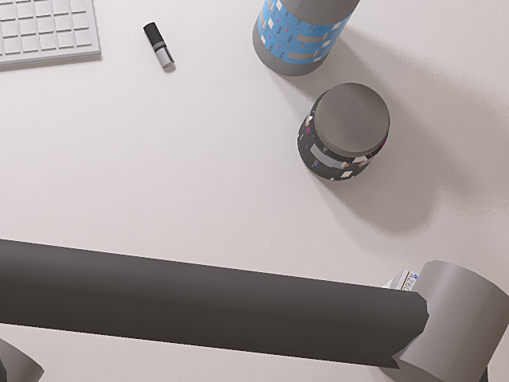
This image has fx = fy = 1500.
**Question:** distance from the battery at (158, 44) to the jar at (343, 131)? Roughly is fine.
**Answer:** 0.2m

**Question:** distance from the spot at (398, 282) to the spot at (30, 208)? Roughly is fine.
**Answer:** 0.4m

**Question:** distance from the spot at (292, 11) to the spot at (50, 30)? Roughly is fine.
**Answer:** 0.3m

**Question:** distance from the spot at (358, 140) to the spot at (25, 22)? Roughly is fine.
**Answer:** 0.4m

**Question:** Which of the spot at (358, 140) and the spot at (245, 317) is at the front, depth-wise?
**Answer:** the spot at (245, 317)

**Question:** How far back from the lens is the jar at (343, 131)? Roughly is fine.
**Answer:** 1.5m

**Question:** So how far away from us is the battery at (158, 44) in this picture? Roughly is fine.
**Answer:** 1.6m

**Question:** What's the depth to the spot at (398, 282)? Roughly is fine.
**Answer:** 1.4m

